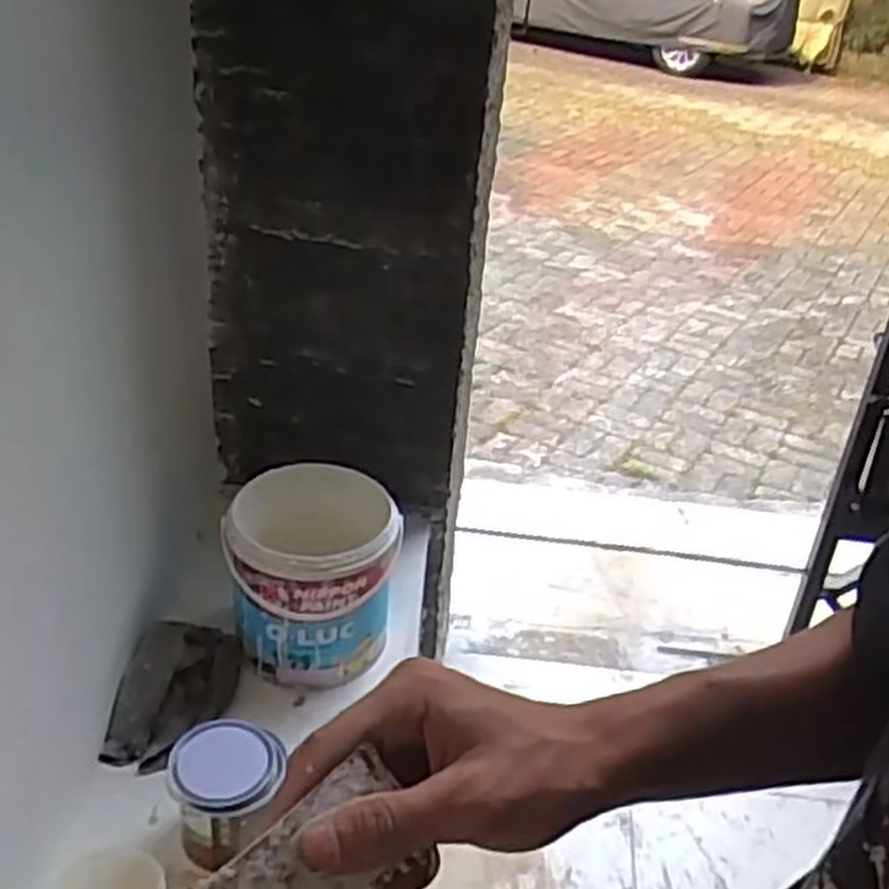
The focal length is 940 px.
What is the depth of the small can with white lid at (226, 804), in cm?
86.6
